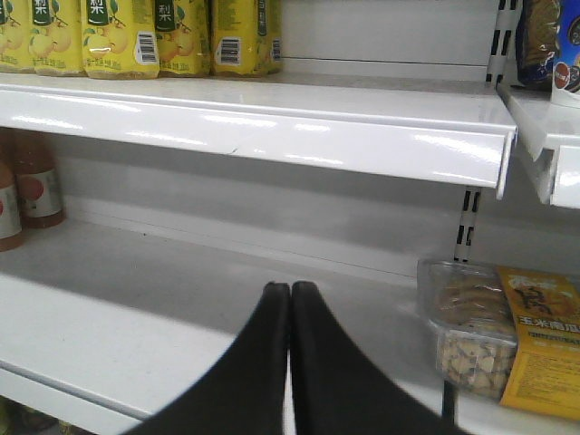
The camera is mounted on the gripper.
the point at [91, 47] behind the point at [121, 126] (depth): 9.5 centimetres
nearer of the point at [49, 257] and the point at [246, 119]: the point at [246, 119]
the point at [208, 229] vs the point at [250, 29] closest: the point at [250, 29]
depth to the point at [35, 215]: 83.8 centimetres
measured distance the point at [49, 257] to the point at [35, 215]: 14.5 centimetres
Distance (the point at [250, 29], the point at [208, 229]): 36.8 centimetres
